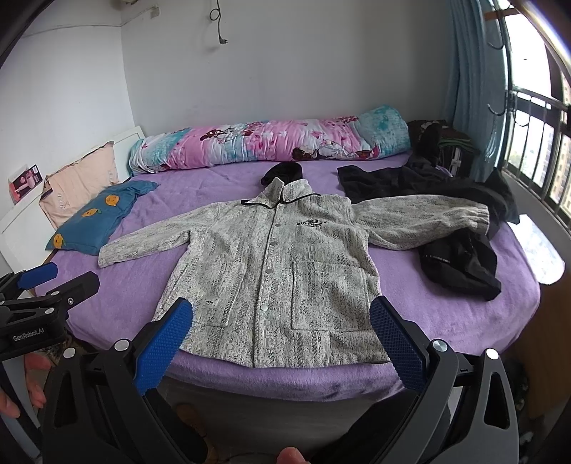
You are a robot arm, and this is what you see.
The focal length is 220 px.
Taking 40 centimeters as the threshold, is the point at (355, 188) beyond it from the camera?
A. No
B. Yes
B
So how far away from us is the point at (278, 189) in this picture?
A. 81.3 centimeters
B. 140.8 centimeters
A
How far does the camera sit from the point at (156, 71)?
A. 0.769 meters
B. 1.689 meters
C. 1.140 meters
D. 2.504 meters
C
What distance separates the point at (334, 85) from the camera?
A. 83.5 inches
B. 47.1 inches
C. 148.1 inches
B
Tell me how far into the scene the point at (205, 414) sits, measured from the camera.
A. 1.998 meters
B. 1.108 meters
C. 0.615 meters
C
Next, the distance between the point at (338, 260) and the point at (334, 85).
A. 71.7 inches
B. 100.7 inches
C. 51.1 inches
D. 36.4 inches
C
